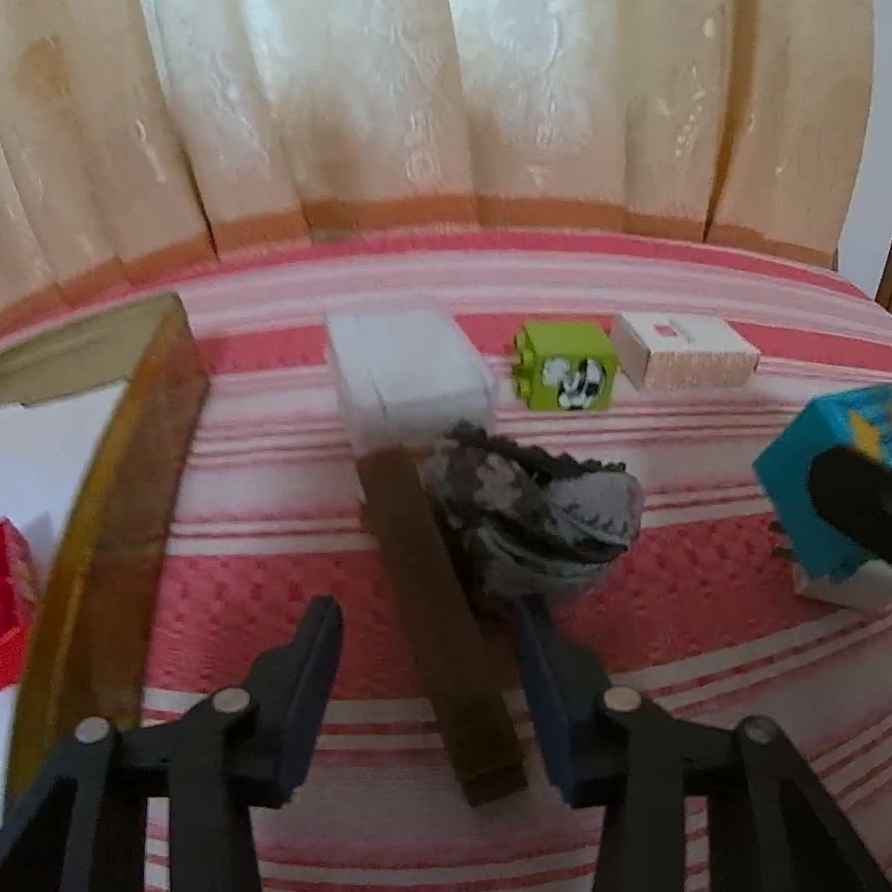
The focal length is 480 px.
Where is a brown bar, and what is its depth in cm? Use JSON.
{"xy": [476, 728], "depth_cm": 9.9}
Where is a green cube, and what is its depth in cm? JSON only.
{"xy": [567, 366], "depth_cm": 19.5}
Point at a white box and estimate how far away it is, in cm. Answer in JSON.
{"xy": [664, 351], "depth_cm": 20.7}
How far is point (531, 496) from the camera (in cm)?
12.5
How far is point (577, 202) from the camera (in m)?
0.39
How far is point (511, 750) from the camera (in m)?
0.10
